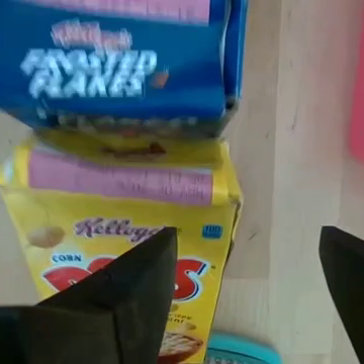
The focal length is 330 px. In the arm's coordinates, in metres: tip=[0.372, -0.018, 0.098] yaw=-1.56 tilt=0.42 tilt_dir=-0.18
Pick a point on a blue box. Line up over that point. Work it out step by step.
Blue box: at (97, 66)
Going straight down, the gripper lands at: (245, 237)
Gap right in the picture ≈ -0.044 m
Gap up in the picture ≈ 0.046 m
Picture right, in the arm's axes = (cos(yaw), sin(yaw)) = (cos(-1.56), sin(-1.56)) = (0.011, -1.000)
Picture up, in the arm's axes = (-sin(yaw), cos(yaw)) = (1.000, 0.011)
Move = gap right × picture right + gap up × picture up = -0.044 × (0.011, -1.000) + 0.046 × (1.000, 0.011) = (0.046, 0.045) m
Goal = tip + move = (0.372, -0.018) + (0.046, 0.045) = (0.418, 0.027) m
Length of the move = √(0.046² + 0.045²) = 0.064 m
Lined up to begin with (within 0.02 m)? 0.064 ≥ 0.02, so no
